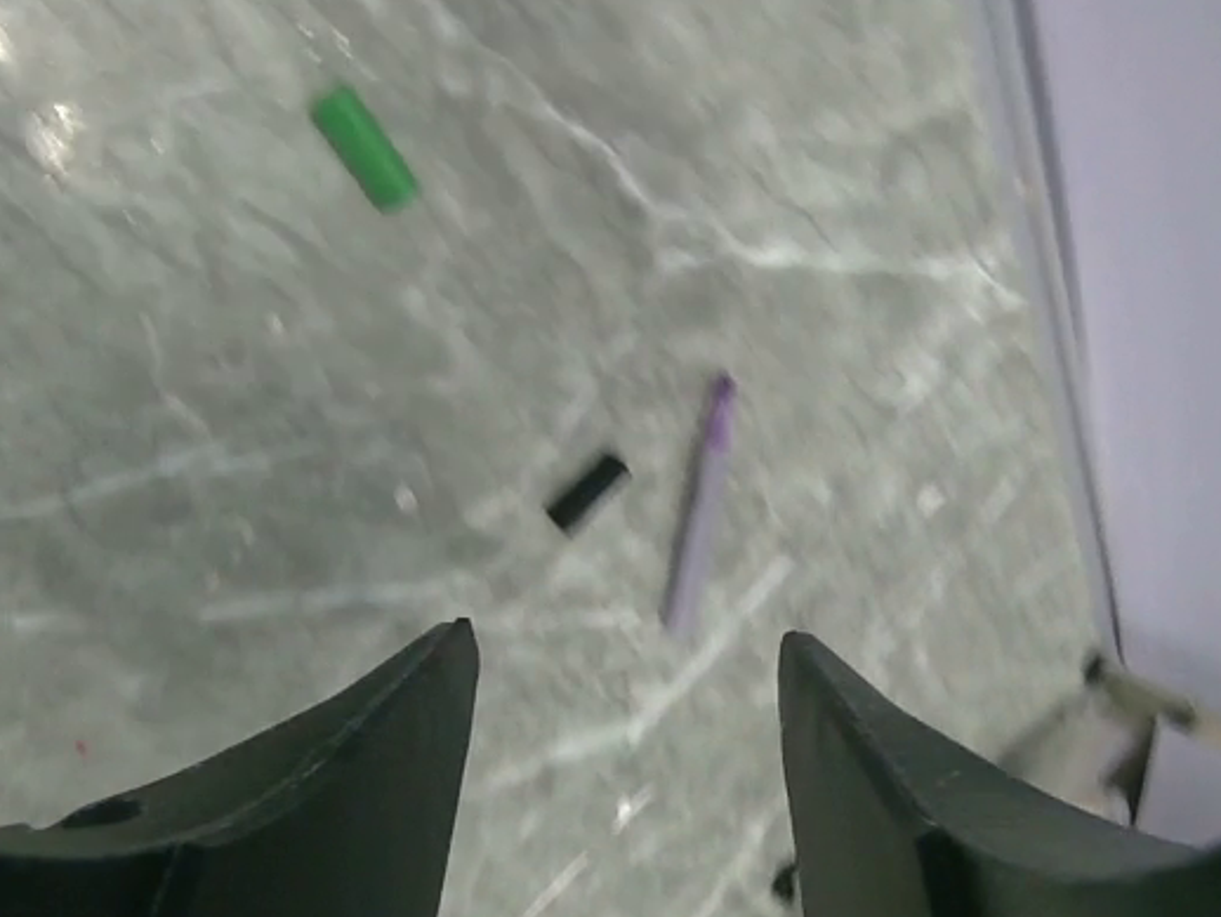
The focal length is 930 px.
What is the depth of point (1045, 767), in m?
0.556
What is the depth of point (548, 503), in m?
0.313
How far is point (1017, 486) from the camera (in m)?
0.473
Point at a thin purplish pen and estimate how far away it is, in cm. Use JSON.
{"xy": [698, 505], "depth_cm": 34.9}
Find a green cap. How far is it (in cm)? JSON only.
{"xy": [364, 149], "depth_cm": 23.5}
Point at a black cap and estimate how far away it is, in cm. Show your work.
Location: (588, 491)
Edges: (554, 524), (618, 458)
Size in pixels = sqrt((618 - 554)**2 + (524 - 458)**2) = 92 px
True size ~ 3.2 cm
Distance = focal length * true size / size in pixels = 930 * 3.2 / 92 = 32.3 cm
